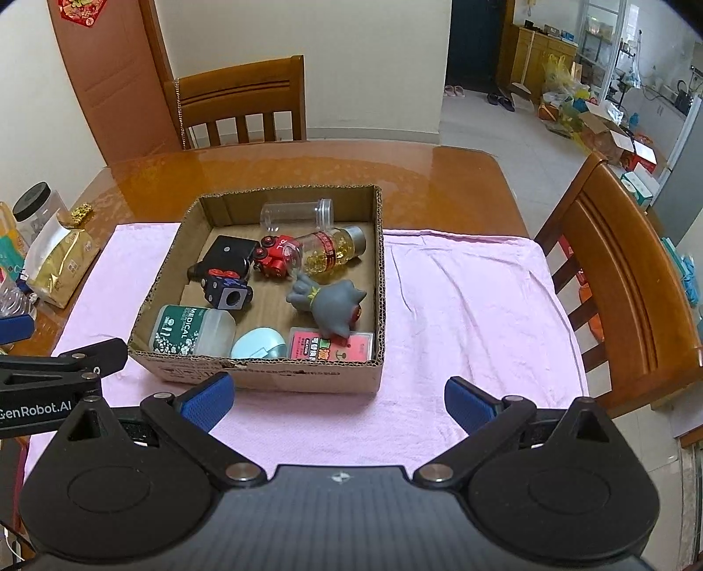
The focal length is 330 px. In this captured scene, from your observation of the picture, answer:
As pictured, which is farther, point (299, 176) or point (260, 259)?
point (299, 176)

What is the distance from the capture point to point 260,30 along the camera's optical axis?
4.584 feet

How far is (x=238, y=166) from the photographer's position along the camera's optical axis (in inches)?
22.54

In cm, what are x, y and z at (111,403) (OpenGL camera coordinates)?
(-28.4, -12.6, -31.7)

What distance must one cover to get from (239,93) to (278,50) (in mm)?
1265

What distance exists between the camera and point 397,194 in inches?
19.76

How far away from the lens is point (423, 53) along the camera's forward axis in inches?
58.13

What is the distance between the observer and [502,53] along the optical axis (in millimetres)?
2473

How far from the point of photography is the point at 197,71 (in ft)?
5.291

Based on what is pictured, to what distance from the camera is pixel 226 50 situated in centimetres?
150.0

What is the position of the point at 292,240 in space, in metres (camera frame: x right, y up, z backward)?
(-0.060, 0.075, -0.391)

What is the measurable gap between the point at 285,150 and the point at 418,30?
156.0cm

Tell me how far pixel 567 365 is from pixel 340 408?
0.276 meters

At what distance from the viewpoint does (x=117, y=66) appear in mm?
1126

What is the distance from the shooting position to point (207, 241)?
44.0 cm

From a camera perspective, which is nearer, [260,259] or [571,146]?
[260,259]

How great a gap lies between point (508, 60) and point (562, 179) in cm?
183.6

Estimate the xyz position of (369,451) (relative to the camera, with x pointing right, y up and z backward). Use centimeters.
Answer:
(2.7, -14.5, -29.3)

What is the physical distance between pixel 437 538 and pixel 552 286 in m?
0.446

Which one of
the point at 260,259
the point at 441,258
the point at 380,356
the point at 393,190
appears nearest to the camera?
the point at 380,356

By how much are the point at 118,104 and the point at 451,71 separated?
10.572 ft

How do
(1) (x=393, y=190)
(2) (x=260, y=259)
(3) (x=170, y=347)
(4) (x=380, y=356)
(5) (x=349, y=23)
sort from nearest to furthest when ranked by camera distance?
(4) (x=380, y=356) < (3) (x=170, y=347) < (2) (x=260, y=259) < (1) (x=393, y=190) < (5) (x=349, y=23)

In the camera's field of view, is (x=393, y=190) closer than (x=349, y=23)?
Yes
